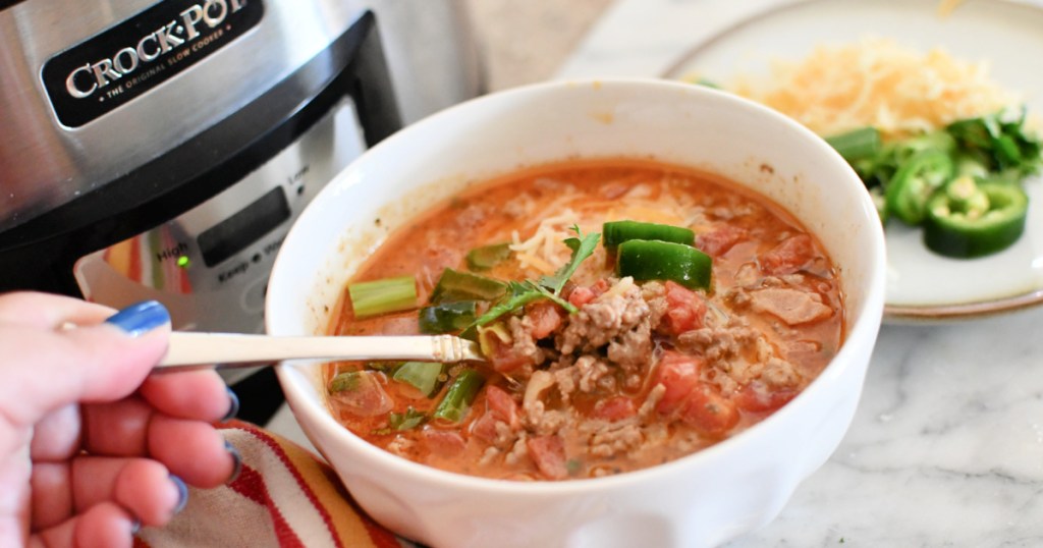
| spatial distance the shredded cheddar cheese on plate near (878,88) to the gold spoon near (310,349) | 23.9 centimetres. |
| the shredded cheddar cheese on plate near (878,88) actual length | 9.3 centimetres. |
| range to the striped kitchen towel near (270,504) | 37.4 centimetres. |
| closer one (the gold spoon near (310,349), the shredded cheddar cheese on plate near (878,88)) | The gold spoon. |
